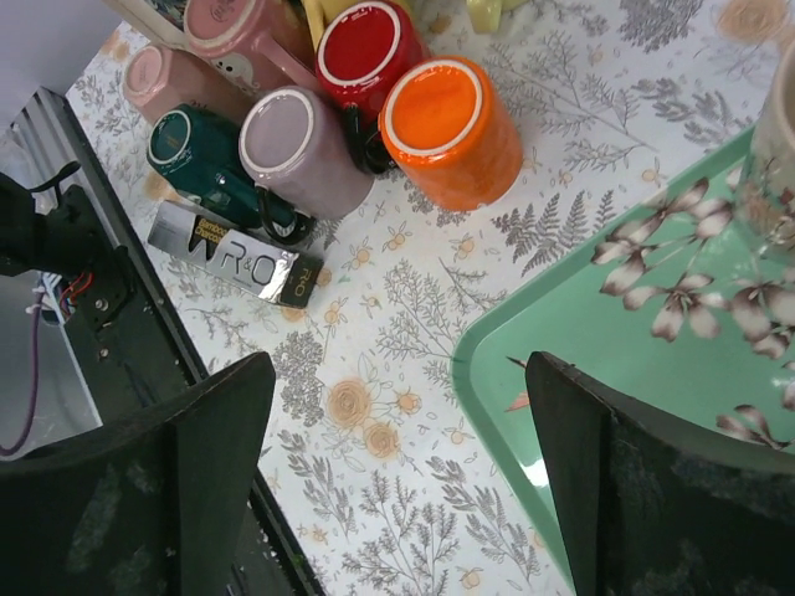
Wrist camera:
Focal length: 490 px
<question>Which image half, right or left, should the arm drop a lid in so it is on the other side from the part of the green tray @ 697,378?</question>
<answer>left</answer>
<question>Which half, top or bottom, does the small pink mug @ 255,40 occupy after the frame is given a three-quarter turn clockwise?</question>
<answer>bottom</answer>
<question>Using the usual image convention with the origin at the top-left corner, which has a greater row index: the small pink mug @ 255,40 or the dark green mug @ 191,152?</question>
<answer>the dark green mug</answer>
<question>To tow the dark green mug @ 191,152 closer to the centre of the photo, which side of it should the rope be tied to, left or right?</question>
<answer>right</answer>
